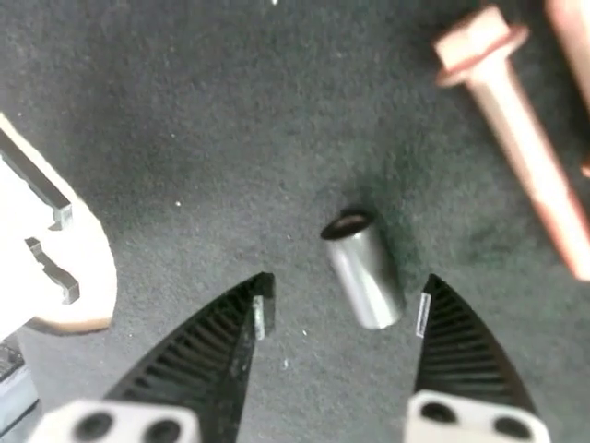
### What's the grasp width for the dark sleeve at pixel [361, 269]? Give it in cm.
About 2.2 cm

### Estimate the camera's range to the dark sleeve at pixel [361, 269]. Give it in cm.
About 15.4 cm

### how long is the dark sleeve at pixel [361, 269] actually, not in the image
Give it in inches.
About 1.9 in

